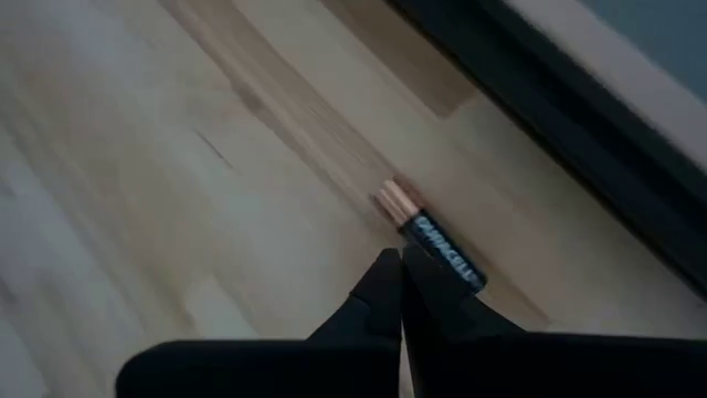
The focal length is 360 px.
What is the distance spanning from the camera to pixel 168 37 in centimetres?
16.6

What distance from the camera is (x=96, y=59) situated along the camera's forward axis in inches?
7.05

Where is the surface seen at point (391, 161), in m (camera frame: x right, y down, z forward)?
(0.013, -0.015, 0.137)

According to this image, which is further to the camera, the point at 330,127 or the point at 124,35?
the point at 124,35

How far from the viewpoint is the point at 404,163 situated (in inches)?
5.33

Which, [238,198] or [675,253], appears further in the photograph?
[238,198]

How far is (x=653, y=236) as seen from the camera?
0.354 ft

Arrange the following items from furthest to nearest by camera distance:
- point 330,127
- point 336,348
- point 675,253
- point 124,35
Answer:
point 124,35 > point 330,127 > point 675,253 > point 336,348

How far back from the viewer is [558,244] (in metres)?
0.12

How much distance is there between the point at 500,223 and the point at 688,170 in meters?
0.05

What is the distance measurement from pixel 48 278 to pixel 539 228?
0.24m

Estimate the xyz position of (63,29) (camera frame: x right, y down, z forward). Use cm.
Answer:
(-15.2, -8.9, 18.5)

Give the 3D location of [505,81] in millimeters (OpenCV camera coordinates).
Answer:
(46, -38, 113)

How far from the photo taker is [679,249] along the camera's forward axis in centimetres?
10.3

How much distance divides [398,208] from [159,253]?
11.6 centimetres

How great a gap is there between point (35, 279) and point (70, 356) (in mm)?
46

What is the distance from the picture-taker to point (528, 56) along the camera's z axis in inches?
4.22

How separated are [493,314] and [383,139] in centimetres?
8.6

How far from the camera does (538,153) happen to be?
122 mm

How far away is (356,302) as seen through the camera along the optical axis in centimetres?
7.1

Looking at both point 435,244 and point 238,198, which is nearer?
point 435,244

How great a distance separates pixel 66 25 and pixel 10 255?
12.9 cm

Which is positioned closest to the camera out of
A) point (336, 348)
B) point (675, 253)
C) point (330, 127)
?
point (336, 348)
